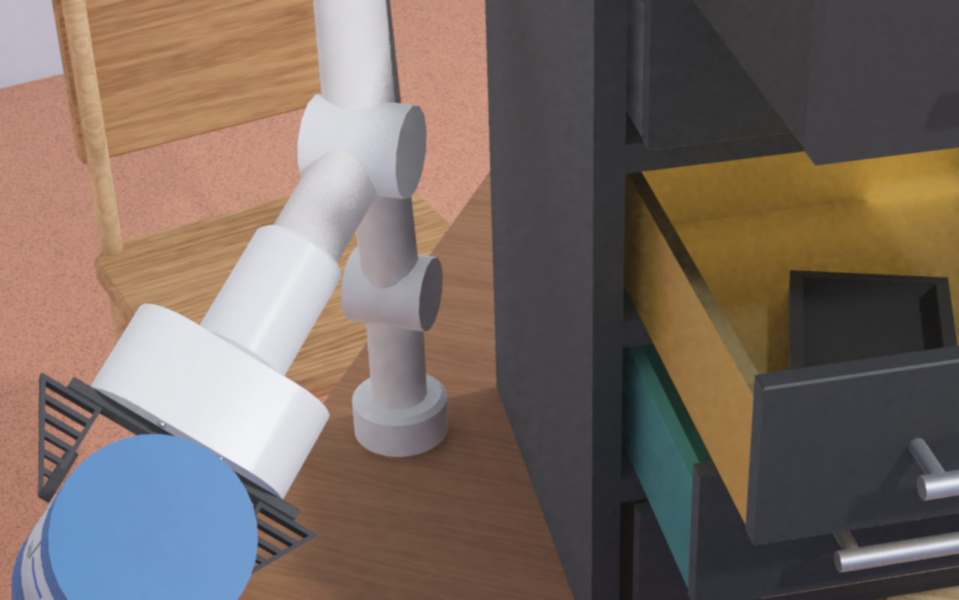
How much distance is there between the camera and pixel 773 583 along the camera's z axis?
3.263ft

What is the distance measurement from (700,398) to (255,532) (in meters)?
0.25

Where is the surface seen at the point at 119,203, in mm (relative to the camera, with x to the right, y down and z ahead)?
(-665, -178, 3433)

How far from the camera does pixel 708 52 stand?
0.94 metres

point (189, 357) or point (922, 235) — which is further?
point (922, 235)

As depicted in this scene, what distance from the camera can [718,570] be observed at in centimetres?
98.1

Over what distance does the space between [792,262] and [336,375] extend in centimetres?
113.3

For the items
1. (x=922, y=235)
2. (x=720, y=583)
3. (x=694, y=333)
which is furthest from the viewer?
(x=922, y=235)

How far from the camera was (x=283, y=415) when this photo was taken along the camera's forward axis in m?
0.95

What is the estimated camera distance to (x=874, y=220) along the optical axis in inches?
43.70

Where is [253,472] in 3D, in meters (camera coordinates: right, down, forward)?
(-0.114, 0.087, 0.935)

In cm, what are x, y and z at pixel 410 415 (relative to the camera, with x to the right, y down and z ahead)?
(-4.9, 8.2, 131.1)

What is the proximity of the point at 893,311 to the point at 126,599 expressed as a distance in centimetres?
46.3

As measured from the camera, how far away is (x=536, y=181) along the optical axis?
1135 millimetres

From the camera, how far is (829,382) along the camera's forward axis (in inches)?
32.42

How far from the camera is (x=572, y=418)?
112.1cm

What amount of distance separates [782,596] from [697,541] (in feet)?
0.68

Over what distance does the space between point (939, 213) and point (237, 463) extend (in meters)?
0.46

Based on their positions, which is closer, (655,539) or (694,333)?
(694,333)

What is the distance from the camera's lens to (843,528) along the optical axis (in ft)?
2.86

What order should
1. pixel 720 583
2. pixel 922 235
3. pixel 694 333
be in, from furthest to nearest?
pixel 922 235 → pixel 720 583 → pixel 694 333

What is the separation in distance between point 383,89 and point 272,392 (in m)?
0.18

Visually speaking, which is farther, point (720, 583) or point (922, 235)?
point (922, 235)
